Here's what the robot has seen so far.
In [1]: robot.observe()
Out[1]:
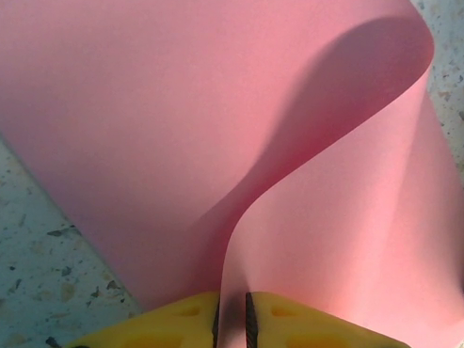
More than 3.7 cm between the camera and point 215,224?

Yes.

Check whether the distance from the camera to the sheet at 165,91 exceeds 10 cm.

No.

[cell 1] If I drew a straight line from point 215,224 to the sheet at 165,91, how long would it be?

~3.4 cm.

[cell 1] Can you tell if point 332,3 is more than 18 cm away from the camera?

No.

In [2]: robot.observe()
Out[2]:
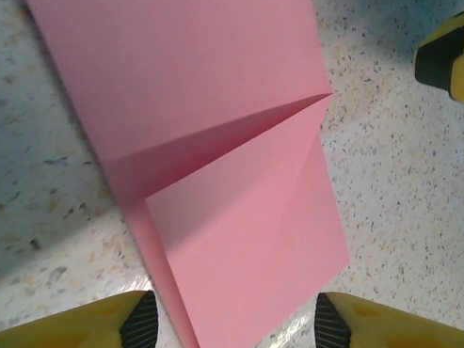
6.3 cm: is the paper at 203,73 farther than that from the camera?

Yes.

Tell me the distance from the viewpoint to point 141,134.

~12.7 cm.

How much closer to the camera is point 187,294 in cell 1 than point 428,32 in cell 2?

12.8 cm.

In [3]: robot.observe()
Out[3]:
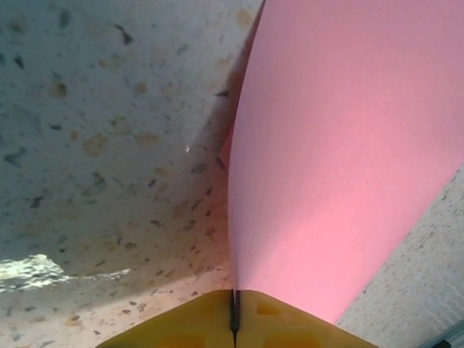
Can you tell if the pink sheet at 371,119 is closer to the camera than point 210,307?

No.

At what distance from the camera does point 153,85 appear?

~6.2 cm.

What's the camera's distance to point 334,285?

~15.3 cm.

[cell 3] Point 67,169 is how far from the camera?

~6.3 cm.

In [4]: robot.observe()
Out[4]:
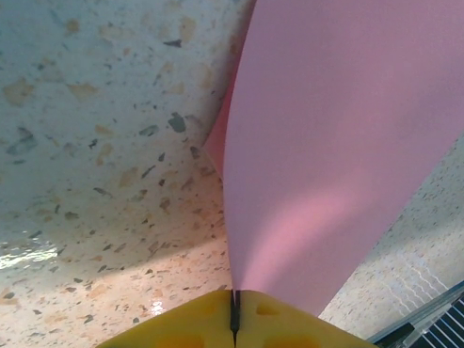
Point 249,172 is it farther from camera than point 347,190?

No.

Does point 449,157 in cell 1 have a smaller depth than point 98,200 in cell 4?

No.

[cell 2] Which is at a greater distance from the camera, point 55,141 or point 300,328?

Point 300,328.

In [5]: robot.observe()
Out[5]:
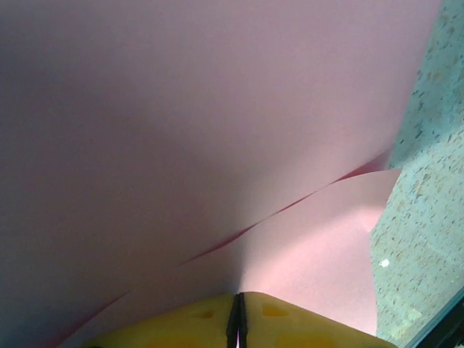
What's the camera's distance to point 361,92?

~8.3 cm.

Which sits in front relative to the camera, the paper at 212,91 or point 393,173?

The paper at 212,91.

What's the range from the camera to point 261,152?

~7.2 cm.

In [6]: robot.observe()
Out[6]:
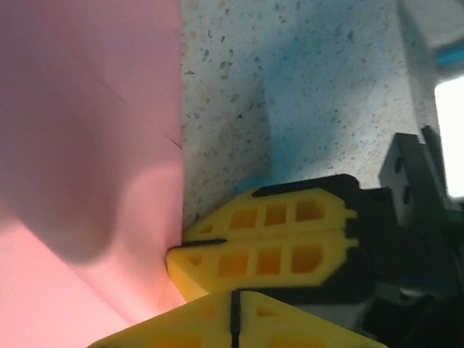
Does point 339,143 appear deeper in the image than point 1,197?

Yes.

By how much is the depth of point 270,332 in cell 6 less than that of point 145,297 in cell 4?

3.7 cm.

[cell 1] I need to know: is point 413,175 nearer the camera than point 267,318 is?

No.

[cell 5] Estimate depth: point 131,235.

~6.3 cm.

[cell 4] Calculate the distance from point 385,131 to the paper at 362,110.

~1.9 cm.

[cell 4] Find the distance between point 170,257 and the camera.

~9.9 cm.

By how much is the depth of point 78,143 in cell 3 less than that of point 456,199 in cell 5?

11.4 cm.

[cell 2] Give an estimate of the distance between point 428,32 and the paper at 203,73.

~15.9 cm.

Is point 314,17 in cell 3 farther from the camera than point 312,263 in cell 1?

No.

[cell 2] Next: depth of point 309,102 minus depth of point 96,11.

~5.4 cm.

